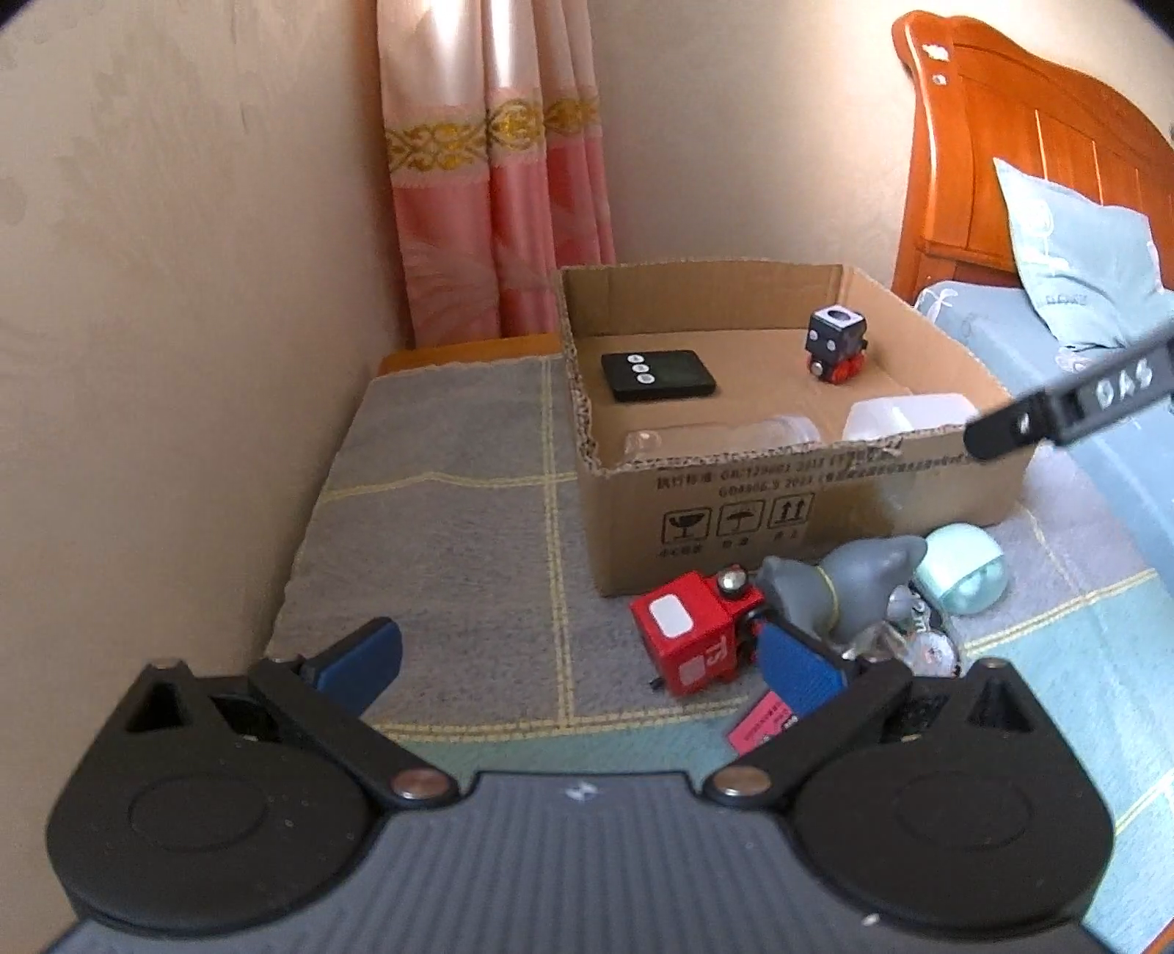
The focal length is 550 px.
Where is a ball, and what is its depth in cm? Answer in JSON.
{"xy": [963, 567], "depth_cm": 22.1}
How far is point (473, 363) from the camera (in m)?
0.42
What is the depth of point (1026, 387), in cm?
64.7
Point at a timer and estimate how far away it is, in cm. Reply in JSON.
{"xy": [659, 375], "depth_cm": 35.0}
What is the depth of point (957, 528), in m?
0.24
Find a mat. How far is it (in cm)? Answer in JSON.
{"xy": [456, 529], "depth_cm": 28.4}
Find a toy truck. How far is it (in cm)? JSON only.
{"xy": [694, 635], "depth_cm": 18.1}
